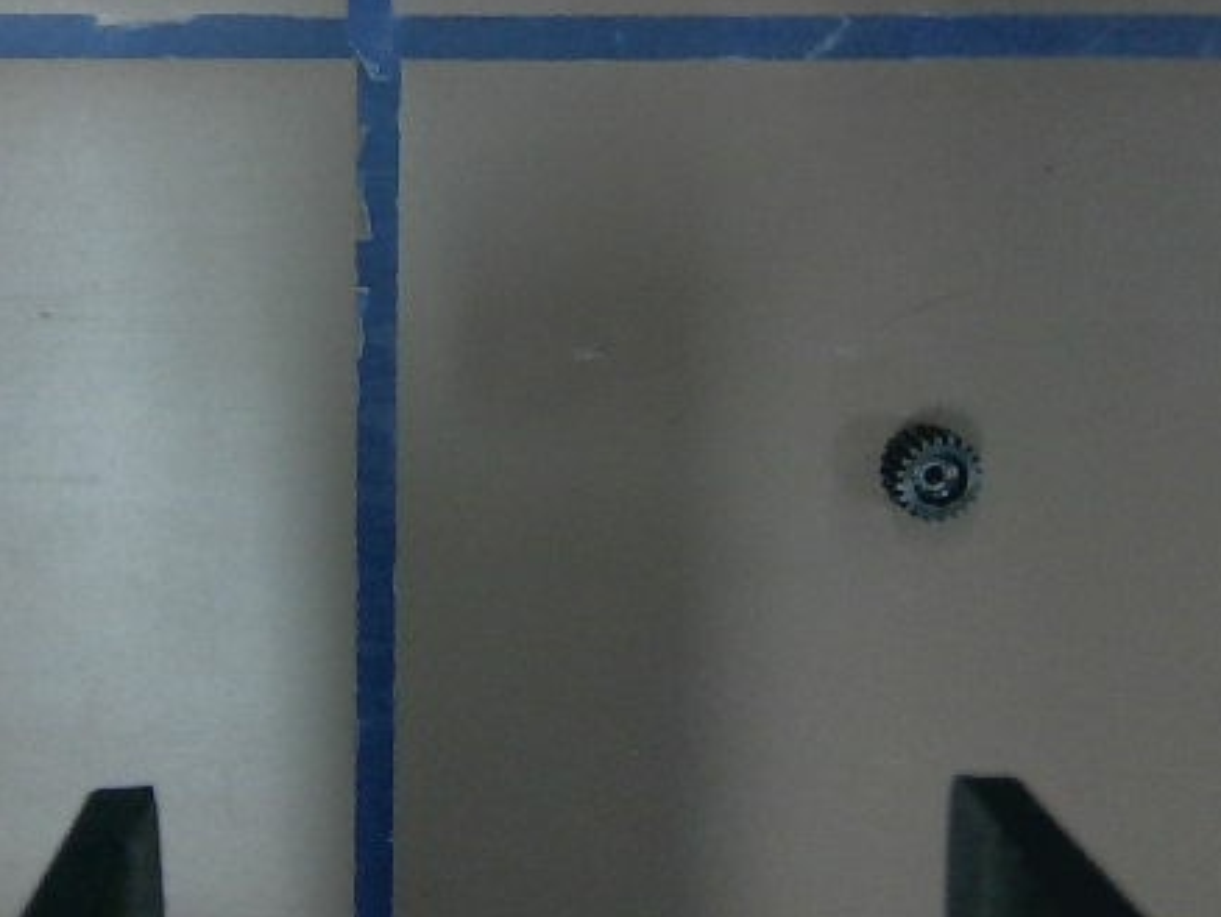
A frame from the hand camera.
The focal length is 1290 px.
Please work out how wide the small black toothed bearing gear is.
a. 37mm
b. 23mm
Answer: b.
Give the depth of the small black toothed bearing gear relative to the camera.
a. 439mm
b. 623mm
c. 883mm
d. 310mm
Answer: d.
